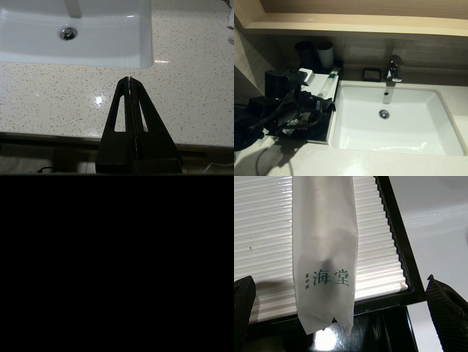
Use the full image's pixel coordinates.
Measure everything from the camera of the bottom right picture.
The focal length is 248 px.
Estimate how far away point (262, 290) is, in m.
0.142
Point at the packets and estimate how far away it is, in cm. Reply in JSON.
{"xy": [323, 245], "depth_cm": 13.7}
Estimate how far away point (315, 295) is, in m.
0.124
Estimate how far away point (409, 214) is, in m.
0.351
